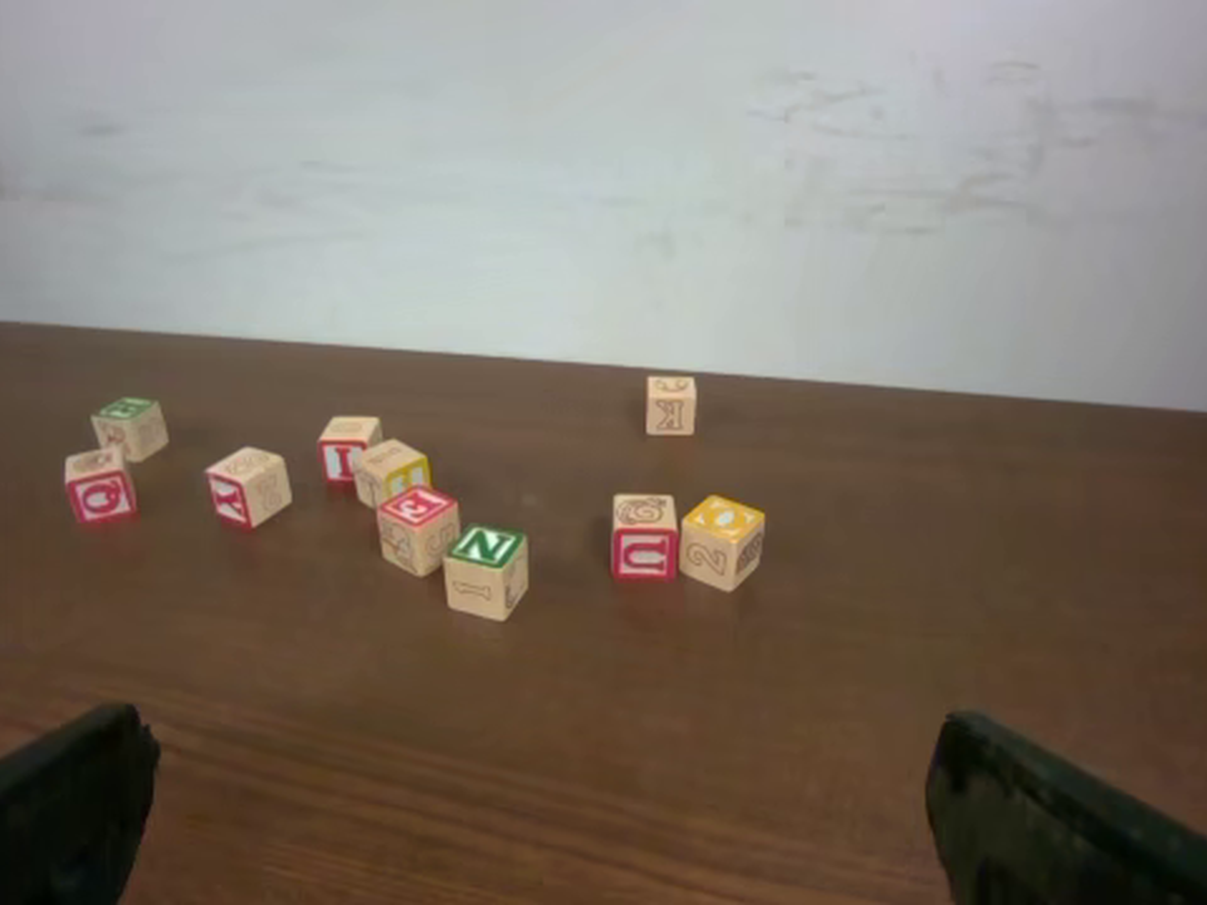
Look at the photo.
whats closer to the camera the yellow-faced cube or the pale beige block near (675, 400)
the yellow-faced cube
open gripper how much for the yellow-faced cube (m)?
0.042 metres
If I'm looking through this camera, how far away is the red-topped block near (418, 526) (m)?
0.396 metres
